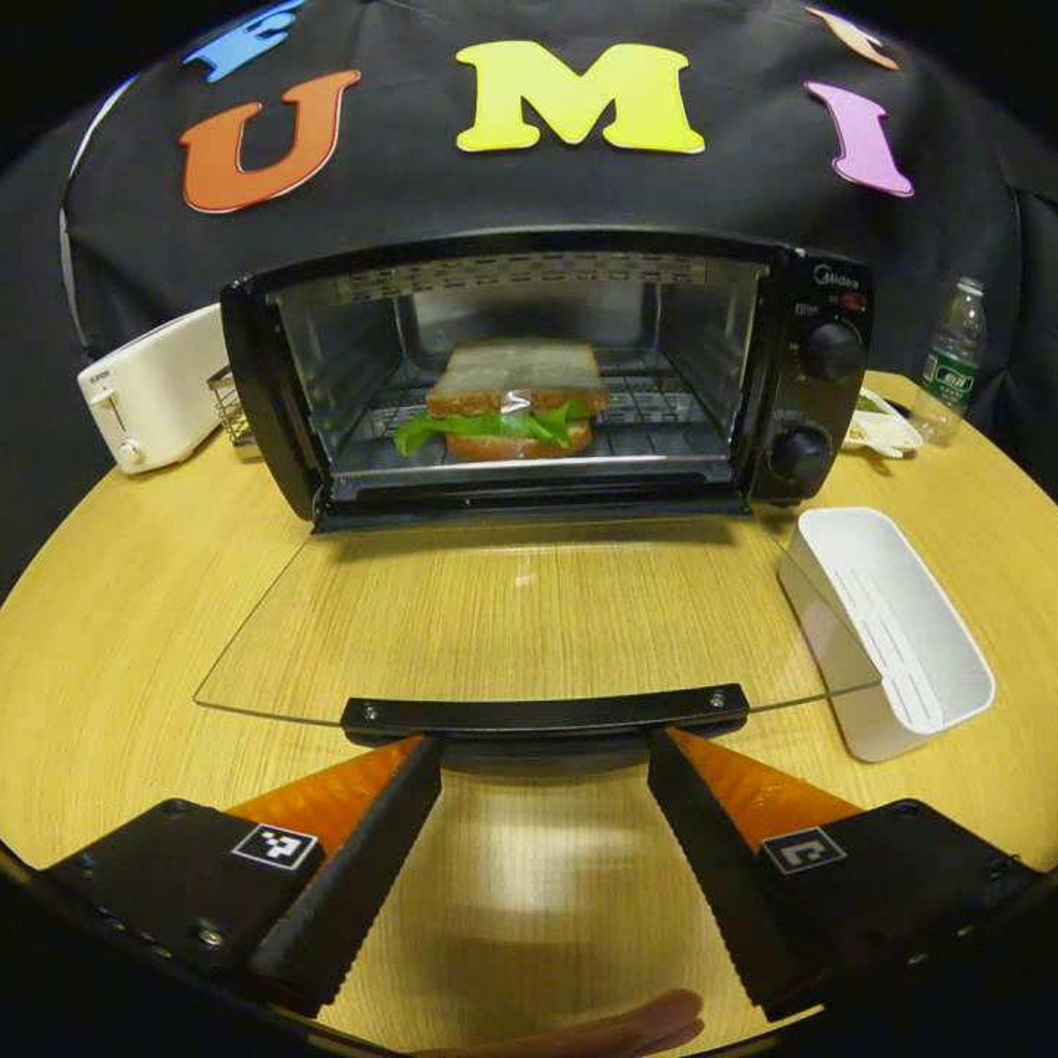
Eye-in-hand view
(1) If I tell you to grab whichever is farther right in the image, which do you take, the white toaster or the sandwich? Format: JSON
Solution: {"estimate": "the sandwich"}
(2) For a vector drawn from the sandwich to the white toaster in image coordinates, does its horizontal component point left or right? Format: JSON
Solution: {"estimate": "left"}
